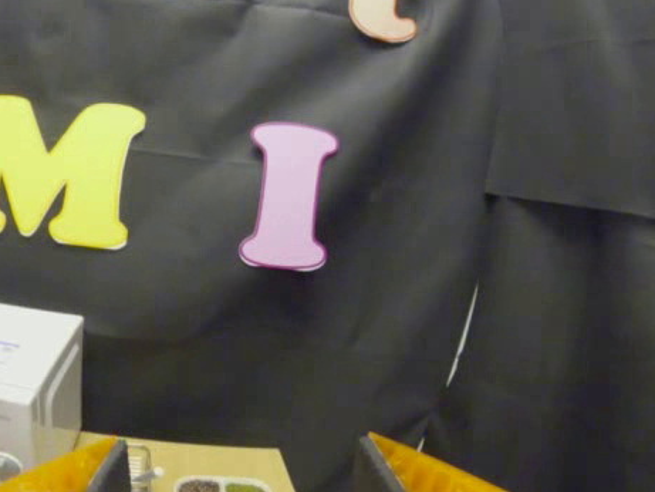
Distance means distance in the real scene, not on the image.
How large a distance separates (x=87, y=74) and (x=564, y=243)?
3.235 ft

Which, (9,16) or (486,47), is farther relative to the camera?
(486,47)

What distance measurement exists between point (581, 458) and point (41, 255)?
1090mm

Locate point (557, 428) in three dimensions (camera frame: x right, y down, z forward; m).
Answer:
(0.450, 0.365, 0.713)

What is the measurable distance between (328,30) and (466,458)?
1090 mm

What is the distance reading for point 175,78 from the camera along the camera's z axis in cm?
80.0

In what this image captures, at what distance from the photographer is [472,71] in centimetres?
98.4

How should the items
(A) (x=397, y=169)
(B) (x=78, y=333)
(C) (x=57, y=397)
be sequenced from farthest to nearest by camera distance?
(A) (x=397, y=169), (B) (x=78, y=333), (C) (x=57, y=397)

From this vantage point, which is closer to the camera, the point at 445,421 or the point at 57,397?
the point at 57,397

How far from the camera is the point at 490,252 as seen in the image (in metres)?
0.992

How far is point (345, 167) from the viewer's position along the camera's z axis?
0.898 meters

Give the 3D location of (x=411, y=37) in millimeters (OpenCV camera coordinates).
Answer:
(214, -532, 935)

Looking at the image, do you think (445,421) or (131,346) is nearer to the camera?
(131,346)

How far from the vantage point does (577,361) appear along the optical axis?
0.721 metres

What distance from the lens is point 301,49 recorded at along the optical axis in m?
0.863

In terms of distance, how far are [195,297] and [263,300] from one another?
0.442 feet

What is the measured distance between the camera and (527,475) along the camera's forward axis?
28.82 inches

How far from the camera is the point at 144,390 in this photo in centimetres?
81.2

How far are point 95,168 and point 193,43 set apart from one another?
345mm

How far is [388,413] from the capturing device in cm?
100.3

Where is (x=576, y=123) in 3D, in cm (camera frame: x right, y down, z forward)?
(50.9, -27.6, 78.7)

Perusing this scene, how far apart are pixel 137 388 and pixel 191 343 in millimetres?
156

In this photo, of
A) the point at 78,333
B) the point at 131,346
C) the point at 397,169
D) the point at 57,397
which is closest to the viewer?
the point at 57,397
